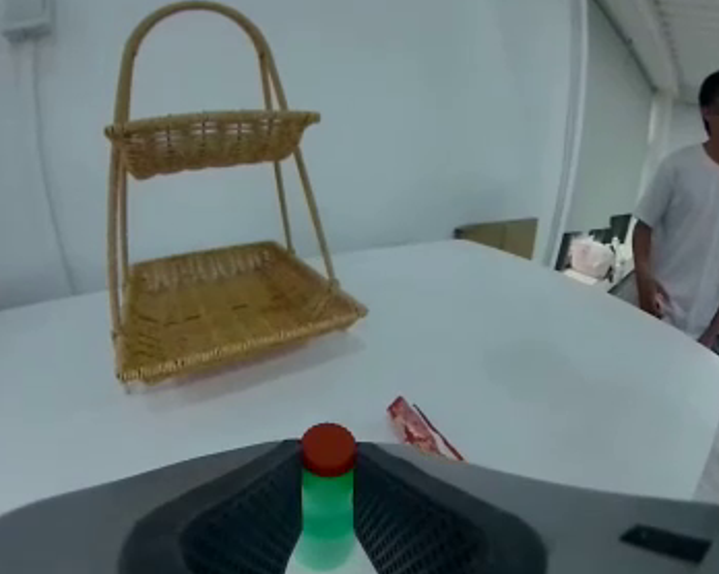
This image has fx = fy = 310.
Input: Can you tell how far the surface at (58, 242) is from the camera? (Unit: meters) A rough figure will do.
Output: 0.41
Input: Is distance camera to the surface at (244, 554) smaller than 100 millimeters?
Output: Yes
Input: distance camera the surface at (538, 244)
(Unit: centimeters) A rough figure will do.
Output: 146
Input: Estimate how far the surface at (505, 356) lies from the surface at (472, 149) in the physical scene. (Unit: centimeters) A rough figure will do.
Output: 82
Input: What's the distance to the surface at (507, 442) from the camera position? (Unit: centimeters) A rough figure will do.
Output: 23
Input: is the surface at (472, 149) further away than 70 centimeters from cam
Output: Yes
